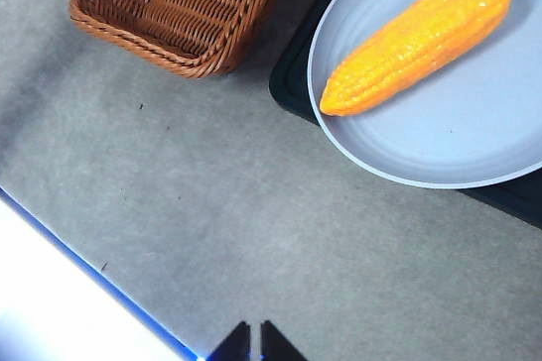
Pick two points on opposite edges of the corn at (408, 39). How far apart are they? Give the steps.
True size ≈ 4.3 cm
Opposite edges: (394, 18), (430, 73)
Size in the image = √((430 − 394)² + (73 − 18)²) = 66 px
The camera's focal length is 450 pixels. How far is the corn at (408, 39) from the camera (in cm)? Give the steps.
Distance = focal length × true size ÷ size in the image = 450 × 4.3 ÷ 66 = 29.3 cm
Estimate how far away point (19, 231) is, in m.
0.467
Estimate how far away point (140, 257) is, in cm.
40.0
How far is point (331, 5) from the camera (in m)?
0.344
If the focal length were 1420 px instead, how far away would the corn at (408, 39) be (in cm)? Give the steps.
Distance = focal length × true size ÷ size in the image = 1420 × 4.3 ÷ 66 = 92.5 cm
